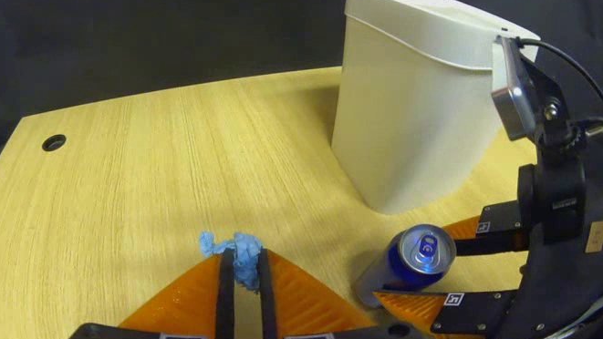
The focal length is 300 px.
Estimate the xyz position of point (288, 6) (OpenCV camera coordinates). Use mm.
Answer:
(-10, -353, 484)

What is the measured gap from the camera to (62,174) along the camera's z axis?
0.345 m

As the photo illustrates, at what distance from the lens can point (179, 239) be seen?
0.309 metres

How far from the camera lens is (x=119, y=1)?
34.0cm

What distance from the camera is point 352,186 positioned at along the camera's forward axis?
392 mm

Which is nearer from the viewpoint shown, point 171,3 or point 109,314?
point 109,314

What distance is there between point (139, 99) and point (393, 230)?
519mm

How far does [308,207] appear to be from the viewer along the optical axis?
1.191 ft

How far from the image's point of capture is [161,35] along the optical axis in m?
0.433

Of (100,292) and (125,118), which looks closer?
(100,292)

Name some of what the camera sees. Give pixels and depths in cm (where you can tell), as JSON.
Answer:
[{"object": "wooden desktop", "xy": [111, 200], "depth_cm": 33.2}, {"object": "blue crumpled paper", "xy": [239, 252]}, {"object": "white bin", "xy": [412, 108]}, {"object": "can", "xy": [414, 259]}]

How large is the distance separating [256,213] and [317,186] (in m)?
0.092

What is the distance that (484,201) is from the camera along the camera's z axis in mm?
396

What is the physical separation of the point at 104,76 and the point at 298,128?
395mm

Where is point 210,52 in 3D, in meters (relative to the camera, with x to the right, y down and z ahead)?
(-0.172, -0.258, 0.504)

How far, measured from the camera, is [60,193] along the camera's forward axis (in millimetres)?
321

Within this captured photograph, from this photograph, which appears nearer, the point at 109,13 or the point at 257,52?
the point at 109,13

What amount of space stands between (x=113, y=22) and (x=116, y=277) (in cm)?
46.3
